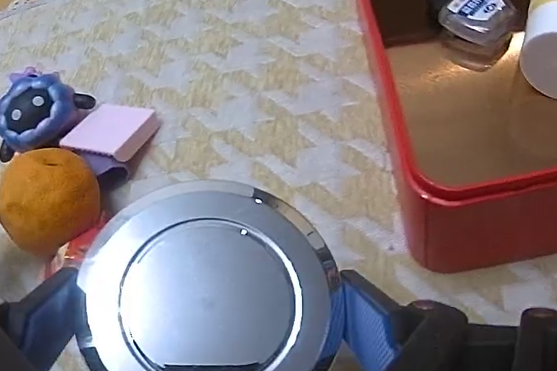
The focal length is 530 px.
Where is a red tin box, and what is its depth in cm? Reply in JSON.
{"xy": [501, 184], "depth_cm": 14.9}
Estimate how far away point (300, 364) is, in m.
0.111
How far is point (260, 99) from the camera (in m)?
0.286
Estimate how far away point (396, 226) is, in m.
0.219
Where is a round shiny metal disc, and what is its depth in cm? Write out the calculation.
Position in the image: (208, 284)
Opposite edges: (82, 300), (330, 305)
Apparent span = √((330 − 82)² + (305 − 300)²) = 248 px
Real span ≈ 5.8 cm
Depth = focal length × real span / apparent span = 530 × 5.8 / 248 = 12.4 cm
